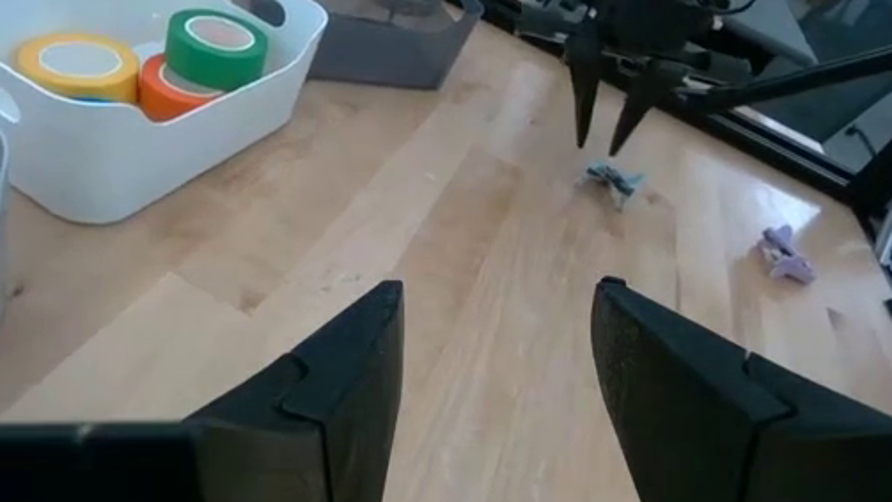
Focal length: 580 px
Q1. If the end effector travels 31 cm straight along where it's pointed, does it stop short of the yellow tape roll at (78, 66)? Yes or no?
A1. no

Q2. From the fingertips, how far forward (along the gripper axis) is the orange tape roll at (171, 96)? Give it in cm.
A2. 23.5 cm

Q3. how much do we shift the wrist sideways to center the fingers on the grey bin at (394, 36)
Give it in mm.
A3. left 49 mm

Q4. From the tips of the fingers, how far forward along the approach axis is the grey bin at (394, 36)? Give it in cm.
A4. 37.8 cm

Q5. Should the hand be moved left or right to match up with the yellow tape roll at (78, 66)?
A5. left

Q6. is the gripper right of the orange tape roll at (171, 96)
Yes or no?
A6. yes

